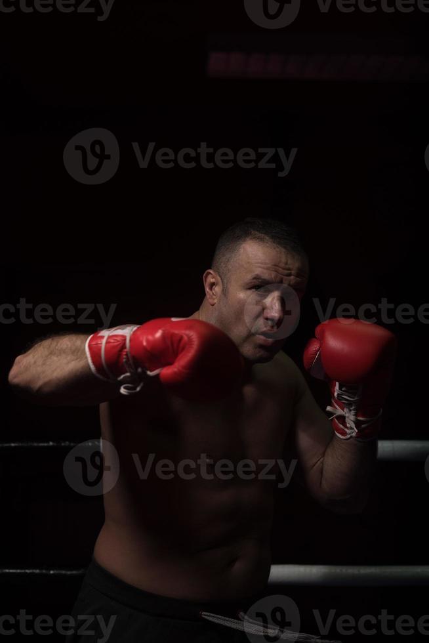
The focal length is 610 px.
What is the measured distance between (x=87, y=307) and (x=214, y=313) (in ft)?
2.25

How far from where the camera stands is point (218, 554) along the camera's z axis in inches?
53.4

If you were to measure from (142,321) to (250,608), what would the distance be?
0.96 meters

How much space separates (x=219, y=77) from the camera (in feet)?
6.41

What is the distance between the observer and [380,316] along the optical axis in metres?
2.06

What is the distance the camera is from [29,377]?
116cm

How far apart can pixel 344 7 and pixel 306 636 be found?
1.75 m

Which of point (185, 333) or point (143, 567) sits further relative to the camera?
point (143, 567)

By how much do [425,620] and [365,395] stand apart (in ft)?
4.15

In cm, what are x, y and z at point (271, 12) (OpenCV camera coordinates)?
(17, -92, 182)

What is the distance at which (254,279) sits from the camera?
1395 millimetres

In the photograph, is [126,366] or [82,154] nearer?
[126,366]

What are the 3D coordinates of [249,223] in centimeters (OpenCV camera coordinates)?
(9, -24, 148)

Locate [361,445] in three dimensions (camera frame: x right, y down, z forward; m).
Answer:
(0.34, 0.29, 1.43)

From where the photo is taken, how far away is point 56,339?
1.18m

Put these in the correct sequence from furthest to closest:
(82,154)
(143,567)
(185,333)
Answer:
1. (82,154)
2. (143,567)
3. (185,333)

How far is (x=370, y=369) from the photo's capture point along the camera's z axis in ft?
4.29

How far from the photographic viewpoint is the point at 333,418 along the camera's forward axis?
143 centimetres

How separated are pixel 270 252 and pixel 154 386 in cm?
40

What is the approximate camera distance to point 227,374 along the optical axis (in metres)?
1.05

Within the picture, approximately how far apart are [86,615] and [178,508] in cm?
33

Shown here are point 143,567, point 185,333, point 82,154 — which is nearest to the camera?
point 185,333

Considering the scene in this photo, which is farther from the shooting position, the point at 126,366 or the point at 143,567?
the point at 143,567
